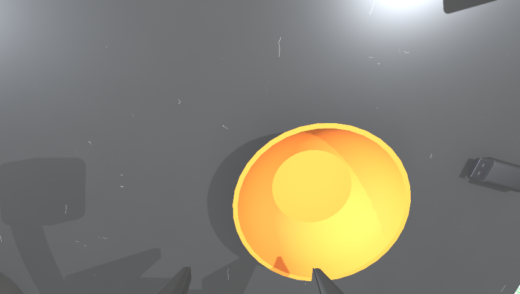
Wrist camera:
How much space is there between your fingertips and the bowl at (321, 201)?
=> about 7.5 centimeters
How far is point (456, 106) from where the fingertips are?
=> about 17.4 centimeters
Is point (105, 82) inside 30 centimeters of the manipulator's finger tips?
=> yes
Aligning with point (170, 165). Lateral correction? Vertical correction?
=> left 5.9 centimeters and up 4.6 centimeters
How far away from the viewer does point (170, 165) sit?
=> about 19.6 centimeters
